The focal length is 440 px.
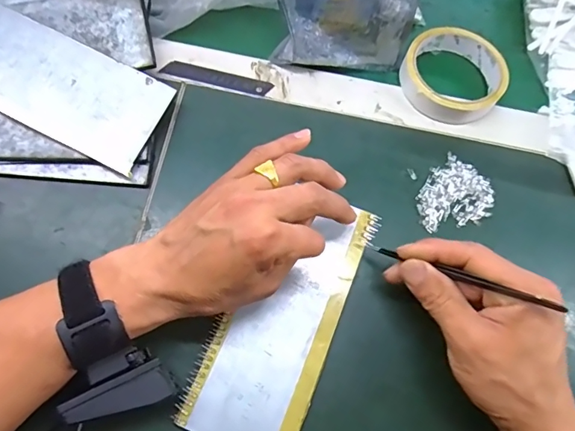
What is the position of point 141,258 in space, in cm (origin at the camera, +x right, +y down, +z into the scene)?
(-9.5, 2.8, 27.8)

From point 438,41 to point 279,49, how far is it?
0.495 ft

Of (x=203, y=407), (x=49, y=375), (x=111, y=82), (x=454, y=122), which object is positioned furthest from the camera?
(x=454, y=122)

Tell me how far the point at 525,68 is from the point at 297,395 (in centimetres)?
36.7

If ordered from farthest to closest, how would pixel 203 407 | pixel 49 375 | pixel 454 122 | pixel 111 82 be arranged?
pixel 454 122
pixel 111 82
pixel 203 407
pixel 49 375

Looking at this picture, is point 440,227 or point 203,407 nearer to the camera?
point 203,407

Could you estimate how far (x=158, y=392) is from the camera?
280mm

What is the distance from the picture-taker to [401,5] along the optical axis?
1.232ft

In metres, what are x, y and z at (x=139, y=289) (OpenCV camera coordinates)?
(-0.092, 0.046, 0.269)

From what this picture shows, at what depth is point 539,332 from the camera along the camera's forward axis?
0.886 feet

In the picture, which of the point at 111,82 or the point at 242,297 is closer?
the point at 242,297

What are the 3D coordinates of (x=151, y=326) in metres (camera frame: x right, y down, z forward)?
(-0.088, 0.072, 0.278)

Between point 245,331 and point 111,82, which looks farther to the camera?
point 111,82

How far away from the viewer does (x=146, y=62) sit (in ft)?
1.21

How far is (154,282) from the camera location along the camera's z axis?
0.886 feet

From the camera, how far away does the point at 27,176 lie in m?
0.34

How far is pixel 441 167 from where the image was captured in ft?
1.26

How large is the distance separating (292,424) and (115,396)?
0.12 metres

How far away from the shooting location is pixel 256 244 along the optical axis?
25.3cm

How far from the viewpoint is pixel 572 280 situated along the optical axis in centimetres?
36.5

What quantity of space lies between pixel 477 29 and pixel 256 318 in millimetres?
356

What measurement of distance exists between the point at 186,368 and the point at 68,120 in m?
0.21

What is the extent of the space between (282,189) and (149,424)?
0.19 m
